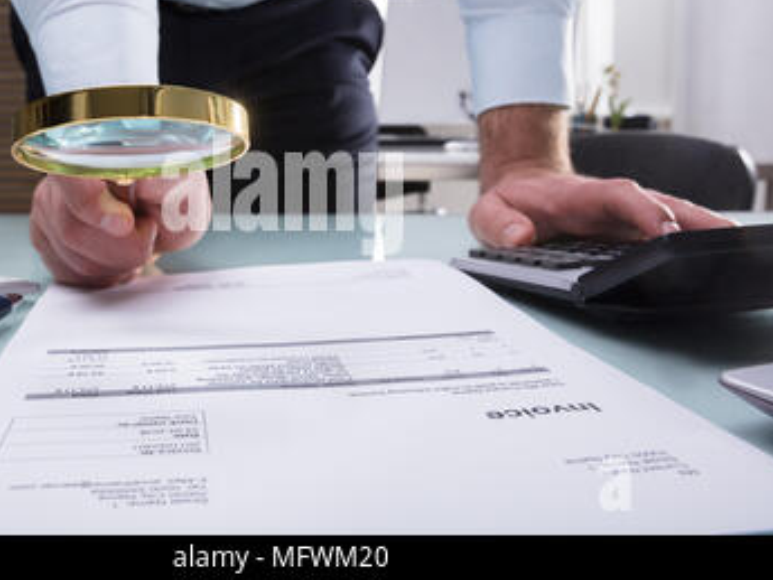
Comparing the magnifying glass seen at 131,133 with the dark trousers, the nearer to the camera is the magnifying glass.
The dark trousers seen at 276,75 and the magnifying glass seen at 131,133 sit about fifty-four centimetres from each other.
